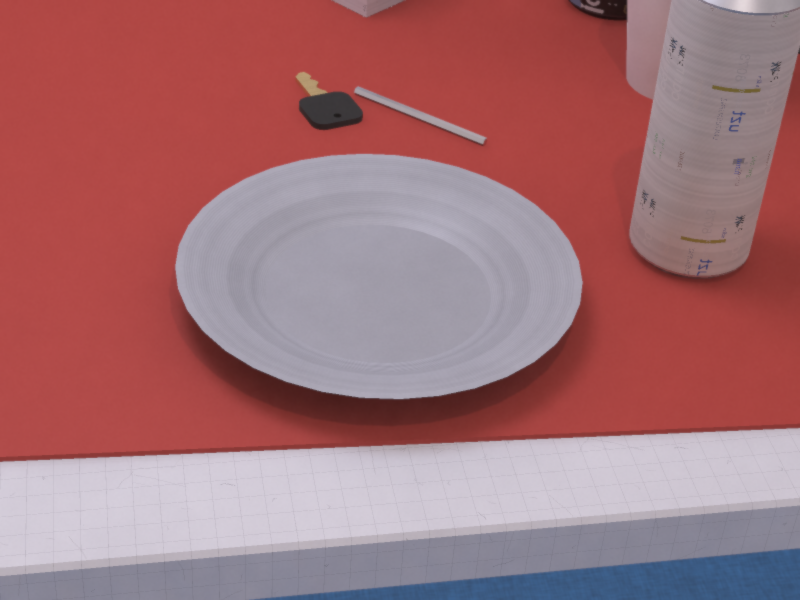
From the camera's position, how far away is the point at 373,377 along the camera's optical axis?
591 millimetres

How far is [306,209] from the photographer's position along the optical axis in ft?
2.236

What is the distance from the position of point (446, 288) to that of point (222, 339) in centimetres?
10.6

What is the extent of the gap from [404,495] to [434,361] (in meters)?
0.066

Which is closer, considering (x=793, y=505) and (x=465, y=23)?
(x=793, y=505)

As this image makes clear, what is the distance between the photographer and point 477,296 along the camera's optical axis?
2.127 ft

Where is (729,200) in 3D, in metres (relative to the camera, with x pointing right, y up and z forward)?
(0.137, 0.041, 0.645)

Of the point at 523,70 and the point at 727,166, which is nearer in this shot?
the point at 727,166

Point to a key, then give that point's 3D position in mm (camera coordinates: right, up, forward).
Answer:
(327, 106), at (-36, 95, 763)

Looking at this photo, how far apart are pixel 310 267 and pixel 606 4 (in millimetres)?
285

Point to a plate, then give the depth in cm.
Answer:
[378, 276], 65.5 cm

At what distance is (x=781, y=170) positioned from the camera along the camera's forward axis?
74.7 cm

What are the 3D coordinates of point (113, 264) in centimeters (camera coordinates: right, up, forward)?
(-12.1, 1.5, 65.8)

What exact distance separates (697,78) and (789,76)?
39 mm

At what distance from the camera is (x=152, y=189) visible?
2.308ft

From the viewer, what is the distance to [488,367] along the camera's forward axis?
596mm

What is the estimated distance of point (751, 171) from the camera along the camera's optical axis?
639mm

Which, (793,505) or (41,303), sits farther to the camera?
(41,303)

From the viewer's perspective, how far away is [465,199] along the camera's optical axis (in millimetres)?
688
